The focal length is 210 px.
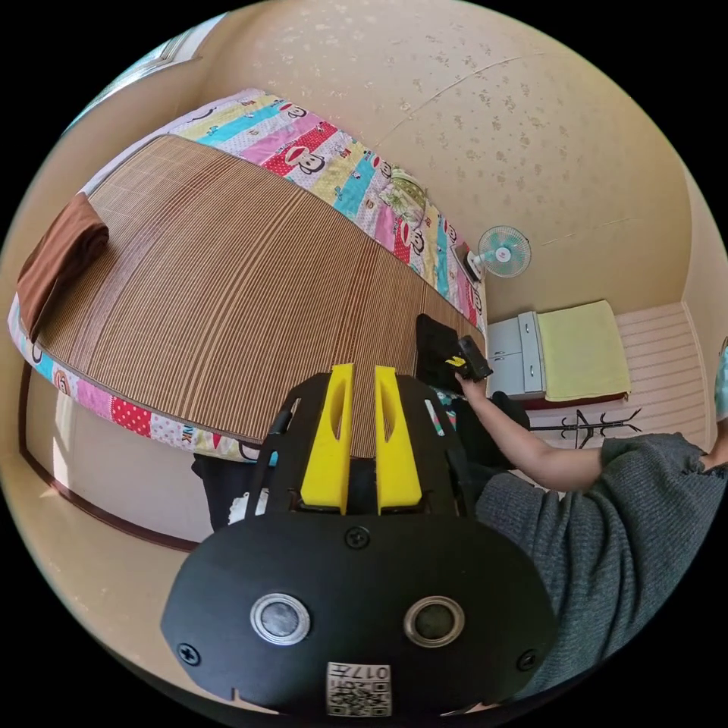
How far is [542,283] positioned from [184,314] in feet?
7.96

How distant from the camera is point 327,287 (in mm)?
595

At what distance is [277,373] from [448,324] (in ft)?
2.76

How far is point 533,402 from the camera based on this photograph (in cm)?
178.7

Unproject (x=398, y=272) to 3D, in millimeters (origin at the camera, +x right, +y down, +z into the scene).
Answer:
(123, -399, 815)

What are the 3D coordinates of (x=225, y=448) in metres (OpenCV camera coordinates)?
(-0.309, 0.169, 0.381)

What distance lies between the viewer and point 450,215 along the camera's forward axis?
119.9cm

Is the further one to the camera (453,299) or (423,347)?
(453,299)

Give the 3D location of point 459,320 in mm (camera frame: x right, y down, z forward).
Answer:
(500, -272, 1083)

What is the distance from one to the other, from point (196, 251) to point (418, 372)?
0.79 metres

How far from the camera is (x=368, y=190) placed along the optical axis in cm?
78.0

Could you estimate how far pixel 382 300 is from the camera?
738 millimetres

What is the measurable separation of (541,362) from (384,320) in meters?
1.87

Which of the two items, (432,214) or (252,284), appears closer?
(252,284)

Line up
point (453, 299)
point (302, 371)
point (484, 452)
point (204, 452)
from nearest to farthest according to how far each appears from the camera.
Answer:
1. point (204, 452)
2. point (302, 371)
3. point (484, 452)
4. point (453, 299)

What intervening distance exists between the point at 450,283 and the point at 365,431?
95.7 centimetres

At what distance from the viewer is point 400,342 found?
0.77 meters

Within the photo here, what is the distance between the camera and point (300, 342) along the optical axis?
1.720ft

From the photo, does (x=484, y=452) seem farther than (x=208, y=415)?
Yes

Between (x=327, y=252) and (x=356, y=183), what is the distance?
48.3cm

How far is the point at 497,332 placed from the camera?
6.805 ft

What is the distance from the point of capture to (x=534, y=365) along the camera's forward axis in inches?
66.43

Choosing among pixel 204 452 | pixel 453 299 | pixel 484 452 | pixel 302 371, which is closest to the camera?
pixel 204 452
